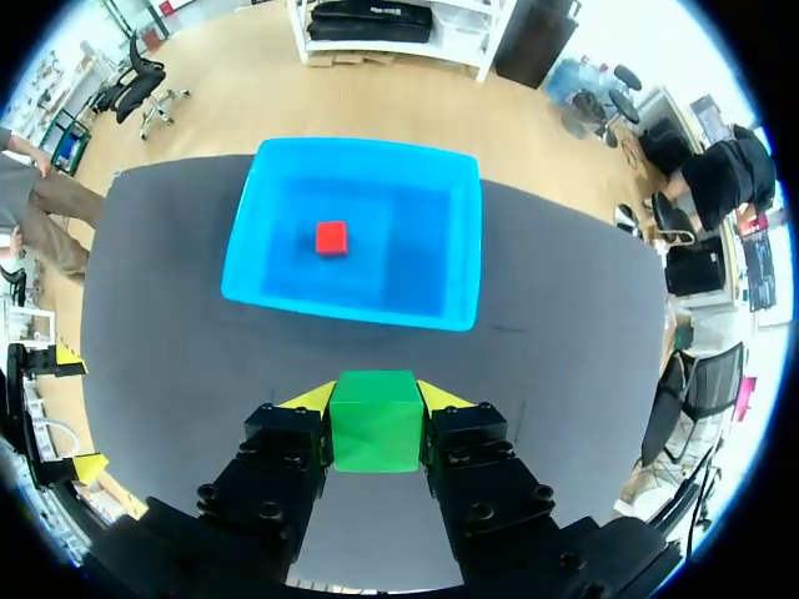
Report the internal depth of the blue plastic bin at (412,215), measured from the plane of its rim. 7.0 cm.
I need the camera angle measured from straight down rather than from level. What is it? 7 deg.
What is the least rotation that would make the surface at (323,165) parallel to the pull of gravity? 5 deg.
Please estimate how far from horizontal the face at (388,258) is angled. 1 deg.
